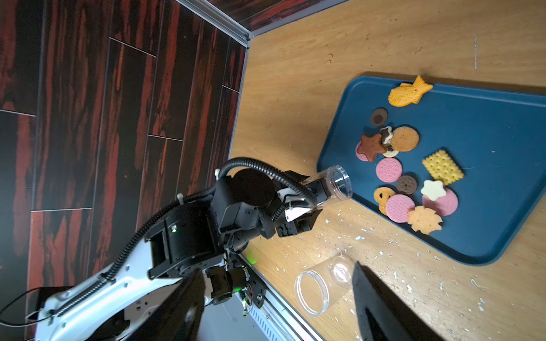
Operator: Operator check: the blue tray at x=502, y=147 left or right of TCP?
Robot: right
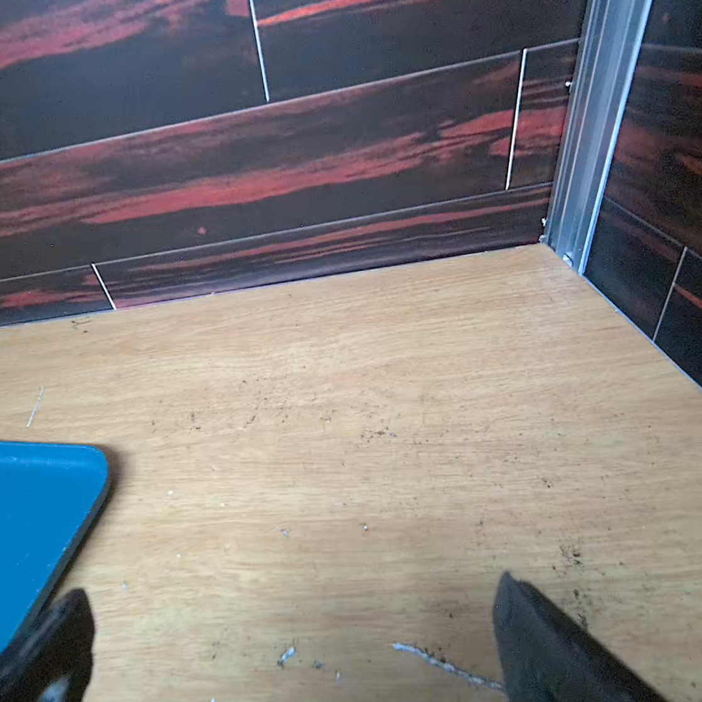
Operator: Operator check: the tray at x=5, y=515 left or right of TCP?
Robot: left
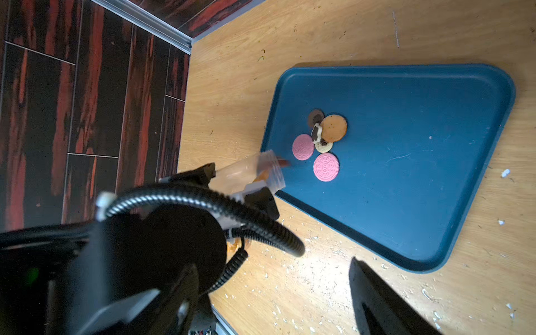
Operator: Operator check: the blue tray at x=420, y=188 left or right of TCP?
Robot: right
